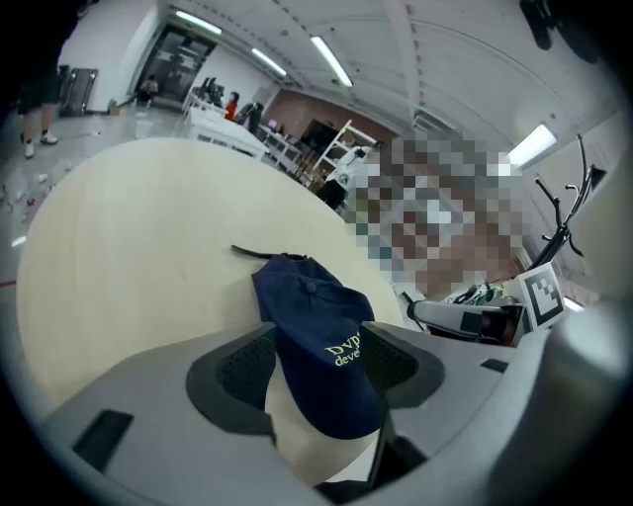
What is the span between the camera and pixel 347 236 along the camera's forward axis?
667mm

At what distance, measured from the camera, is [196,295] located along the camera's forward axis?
140 millimetres

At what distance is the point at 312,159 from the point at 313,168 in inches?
18.71

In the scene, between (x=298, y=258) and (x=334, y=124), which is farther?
(x=334, y=124)

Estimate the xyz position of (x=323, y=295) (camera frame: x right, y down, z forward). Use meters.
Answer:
(0.005, 0.050, 0.165)

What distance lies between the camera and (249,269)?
0.219m

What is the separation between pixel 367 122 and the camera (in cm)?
290.9

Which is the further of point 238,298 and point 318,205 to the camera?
point 318,205

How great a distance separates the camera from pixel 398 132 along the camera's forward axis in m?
2.617

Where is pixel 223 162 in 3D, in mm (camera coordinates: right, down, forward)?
(-331, -308, 419)

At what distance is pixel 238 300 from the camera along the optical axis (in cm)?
17.4

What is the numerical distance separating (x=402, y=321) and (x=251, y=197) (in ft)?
1.921

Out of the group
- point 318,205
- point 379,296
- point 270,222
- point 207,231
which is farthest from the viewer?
point 318,205

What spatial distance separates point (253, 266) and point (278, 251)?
7.6cm

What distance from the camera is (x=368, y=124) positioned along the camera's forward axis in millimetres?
2911

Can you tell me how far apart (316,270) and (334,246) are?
30.2 centimetres

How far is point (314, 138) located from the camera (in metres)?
3.284

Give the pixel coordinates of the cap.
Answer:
[315,331]
